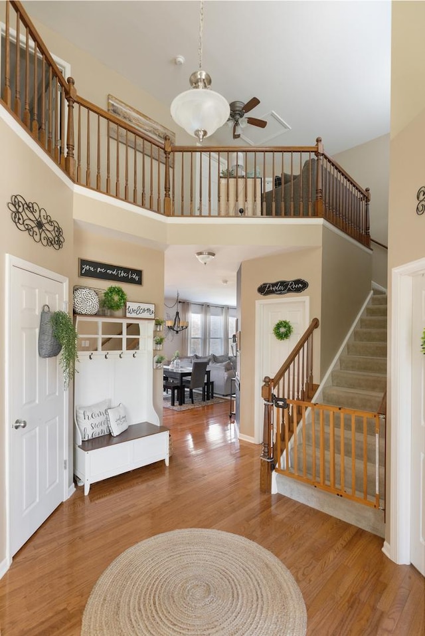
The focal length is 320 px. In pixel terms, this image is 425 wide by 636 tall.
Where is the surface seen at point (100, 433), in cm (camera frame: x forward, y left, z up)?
(362, 125, -129)

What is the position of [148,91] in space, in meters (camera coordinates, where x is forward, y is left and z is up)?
(5.31, 1.05, 3.71)

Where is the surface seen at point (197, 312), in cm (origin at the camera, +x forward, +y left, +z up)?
(1211, 56, 20)

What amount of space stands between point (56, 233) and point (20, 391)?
4.63ft

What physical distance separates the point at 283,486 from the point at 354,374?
1.77 m

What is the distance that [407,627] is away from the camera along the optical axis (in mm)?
1825

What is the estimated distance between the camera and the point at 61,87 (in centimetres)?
332

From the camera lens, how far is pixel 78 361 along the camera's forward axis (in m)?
3.23

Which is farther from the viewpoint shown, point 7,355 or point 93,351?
point 93,351

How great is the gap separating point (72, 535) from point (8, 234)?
240 cm

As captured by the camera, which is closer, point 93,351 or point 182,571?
point 182,571

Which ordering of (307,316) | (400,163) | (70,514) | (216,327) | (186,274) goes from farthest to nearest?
(216,327) → (186,274) → (307,316) → (70,514) → (400,163)

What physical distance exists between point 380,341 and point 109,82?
18.1 feet

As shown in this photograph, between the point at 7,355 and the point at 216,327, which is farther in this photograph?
the point at 216,327

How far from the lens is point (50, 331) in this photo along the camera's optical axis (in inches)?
106

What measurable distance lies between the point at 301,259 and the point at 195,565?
143 inches

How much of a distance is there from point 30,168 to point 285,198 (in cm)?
344

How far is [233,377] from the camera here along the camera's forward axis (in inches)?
316

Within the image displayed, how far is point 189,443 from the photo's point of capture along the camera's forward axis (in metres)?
4.86

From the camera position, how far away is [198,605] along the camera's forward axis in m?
1.96

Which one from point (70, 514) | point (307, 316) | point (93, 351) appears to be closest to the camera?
point (70, 514)

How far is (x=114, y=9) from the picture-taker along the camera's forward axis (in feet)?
12.6

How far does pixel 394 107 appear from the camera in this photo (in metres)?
2.46
